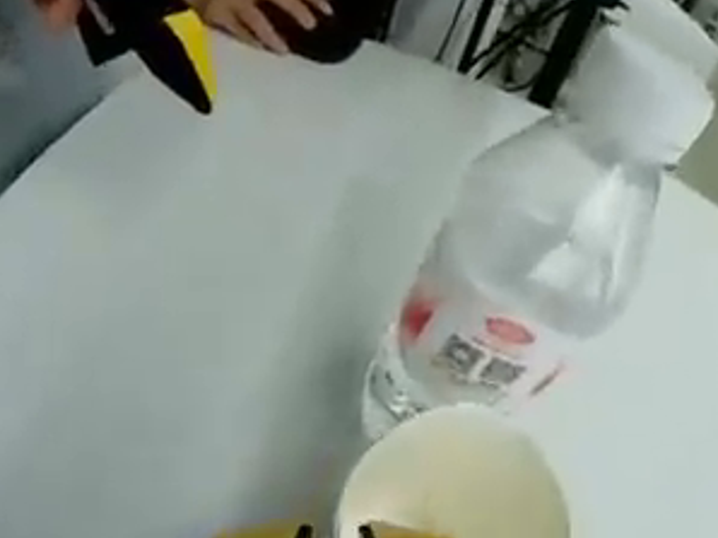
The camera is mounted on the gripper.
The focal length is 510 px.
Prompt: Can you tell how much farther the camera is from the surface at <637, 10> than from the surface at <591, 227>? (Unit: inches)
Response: It's 51.0 inches farther away.

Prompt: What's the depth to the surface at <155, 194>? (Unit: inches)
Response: 10.6 inches from the camera.

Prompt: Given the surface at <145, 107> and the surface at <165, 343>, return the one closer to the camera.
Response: The nearer one is the surface at <165, 343>.

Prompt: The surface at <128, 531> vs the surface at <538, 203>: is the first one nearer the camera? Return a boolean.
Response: False

